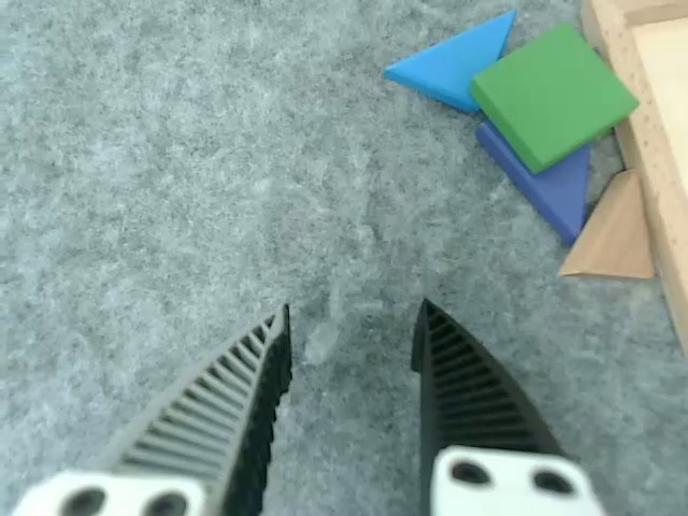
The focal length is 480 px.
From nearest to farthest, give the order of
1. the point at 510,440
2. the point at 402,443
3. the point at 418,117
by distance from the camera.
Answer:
the point at 510,440 < the point at 402,443 < the point at 418,117

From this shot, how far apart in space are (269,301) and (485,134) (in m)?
0.084

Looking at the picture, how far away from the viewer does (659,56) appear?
161 millimetres

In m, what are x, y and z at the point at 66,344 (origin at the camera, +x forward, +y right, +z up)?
(0.150, -0.085, -0.026)

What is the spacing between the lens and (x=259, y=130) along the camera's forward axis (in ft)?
0.533

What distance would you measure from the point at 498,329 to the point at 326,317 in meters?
0.052

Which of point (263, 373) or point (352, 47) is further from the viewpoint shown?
point (352, 47)

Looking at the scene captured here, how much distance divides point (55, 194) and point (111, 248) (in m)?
0.028

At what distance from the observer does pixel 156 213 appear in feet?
0.519

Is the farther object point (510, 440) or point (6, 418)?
point (6, 418)

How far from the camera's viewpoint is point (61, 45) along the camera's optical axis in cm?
17.3

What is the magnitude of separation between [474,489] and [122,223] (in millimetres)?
133

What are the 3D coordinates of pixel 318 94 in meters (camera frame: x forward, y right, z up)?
(0.164, -0.008, 0.056)

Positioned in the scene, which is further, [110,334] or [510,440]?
[110,334]

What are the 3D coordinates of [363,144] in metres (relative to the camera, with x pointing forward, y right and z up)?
(0.160, 0.007, 0.038)

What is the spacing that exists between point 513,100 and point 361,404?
0.100m

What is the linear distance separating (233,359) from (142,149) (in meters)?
0.092

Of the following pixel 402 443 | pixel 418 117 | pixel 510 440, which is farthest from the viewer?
pixel 418 117

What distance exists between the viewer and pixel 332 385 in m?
0.144

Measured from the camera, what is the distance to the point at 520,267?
14.9 cm

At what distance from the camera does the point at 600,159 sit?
155 millimetres

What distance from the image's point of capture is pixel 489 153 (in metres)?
0.154

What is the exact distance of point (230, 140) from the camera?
16.2 cm
